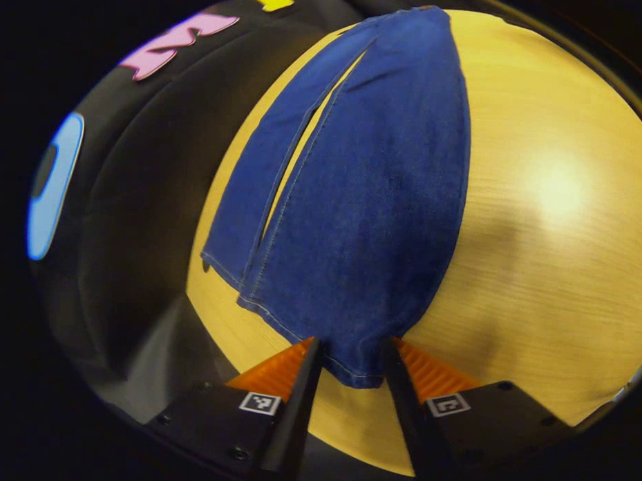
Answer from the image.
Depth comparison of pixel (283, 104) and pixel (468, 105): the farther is pixel (283, 104).
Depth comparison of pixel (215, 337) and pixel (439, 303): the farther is pixel (215, 337).
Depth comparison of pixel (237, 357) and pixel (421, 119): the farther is pixel (237, 357).
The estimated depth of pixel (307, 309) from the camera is 18.7 centimeters.
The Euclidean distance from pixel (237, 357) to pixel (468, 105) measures 43.7 centimeters.
